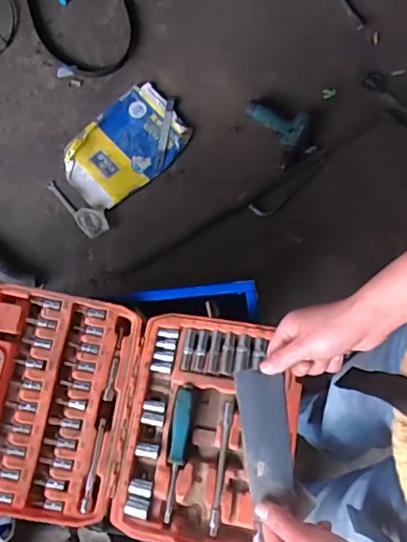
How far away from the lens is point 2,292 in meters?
0.622

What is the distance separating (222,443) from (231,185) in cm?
92.6

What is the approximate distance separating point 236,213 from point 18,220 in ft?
1.898

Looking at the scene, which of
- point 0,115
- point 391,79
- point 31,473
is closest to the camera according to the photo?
point 31,473

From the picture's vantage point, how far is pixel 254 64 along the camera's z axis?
58.78 inches

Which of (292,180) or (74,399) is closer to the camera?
(74,399)

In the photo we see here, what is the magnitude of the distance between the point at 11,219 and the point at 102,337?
858 mm

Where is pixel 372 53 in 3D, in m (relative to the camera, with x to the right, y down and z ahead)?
(0.503, -0.646, 1.579)

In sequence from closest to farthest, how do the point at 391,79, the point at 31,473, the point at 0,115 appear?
the point at 31,473 → the point at 0,115 → the point at 391,79

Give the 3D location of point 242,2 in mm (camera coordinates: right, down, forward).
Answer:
(115, -782, 1520)

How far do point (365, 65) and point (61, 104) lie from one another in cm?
88.4

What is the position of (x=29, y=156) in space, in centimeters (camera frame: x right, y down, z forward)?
(-45.1, -29.6, 134.8)

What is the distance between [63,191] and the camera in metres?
1.373

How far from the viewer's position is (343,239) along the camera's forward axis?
4.657 ft

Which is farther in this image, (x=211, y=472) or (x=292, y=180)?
(x=292, y=180)

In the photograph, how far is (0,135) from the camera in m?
1.390

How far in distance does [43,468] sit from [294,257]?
0.951 meters

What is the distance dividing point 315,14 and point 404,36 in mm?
278

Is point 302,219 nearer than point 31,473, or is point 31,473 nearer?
point 31,473

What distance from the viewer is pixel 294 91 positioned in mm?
1497

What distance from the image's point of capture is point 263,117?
1.459m

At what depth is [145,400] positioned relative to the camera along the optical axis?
0.630 metres

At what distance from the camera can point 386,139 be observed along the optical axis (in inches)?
60.63
